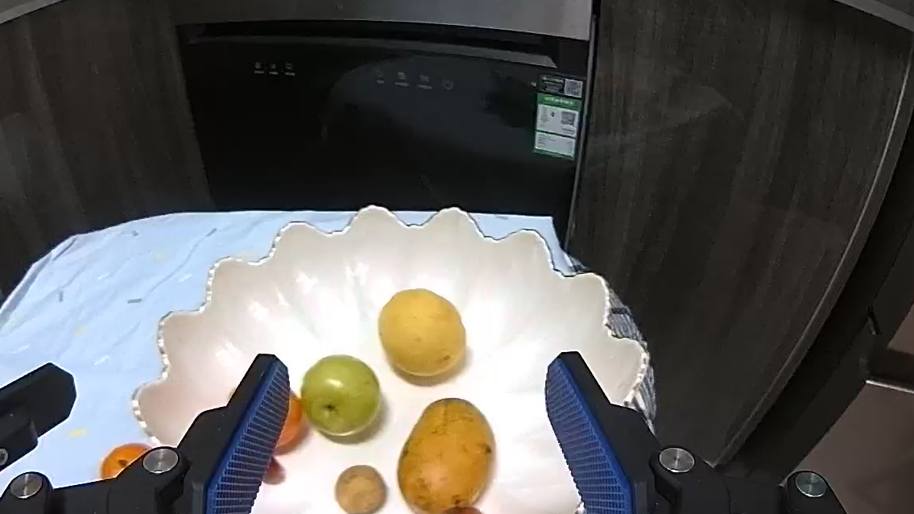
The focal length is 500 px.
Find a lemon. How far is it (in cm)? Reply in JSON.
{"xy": [422, 333], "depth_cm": 29.1}
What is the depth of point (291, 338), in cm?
34.2
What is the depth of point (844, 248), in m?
0.374
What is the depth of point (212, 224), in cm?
48.7
